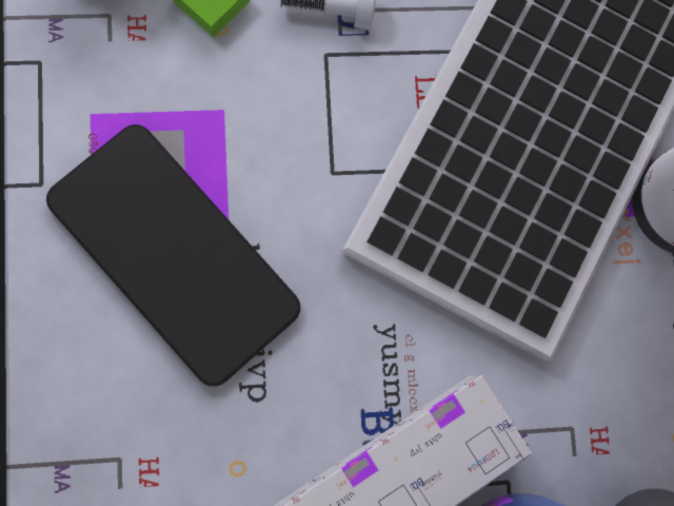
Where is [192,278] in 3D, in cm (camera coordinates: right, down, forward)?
(-7.8, 1.4, 51.3)

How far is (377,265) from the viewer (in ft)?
1.689

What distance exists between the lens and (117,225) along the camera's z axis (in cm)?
51.5

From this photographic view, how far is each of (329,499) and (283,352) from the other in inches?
3.38

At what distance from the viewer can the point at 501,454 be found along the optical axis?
0.481 m

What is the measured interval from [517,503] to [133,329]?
0.223m

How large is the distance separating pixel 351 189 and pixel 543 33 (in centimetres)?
14.2

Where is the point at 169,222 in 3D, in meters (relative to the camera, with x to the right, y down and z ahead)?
(-0.091, -0.016, 0.517)

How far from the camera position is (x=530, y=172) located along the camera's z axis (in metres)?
0.523

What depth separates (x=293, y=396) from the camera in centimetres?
51.5

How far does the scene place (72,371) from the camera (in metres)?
0.511

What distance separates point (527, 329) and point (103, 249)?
234 millimetres

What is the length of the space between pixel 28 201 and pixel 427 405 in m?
0.244

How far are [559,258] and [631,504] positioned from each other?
0.441 feet

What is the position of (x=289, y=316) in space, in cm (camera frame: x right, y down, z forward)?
(-2.6, 3.5, 51.3)

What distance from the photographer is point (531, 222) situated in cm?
52.2

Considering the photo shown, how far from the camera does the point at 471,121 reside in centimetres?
52.6

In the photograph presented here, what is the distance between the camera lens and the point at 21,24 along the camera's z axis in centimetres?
53.7
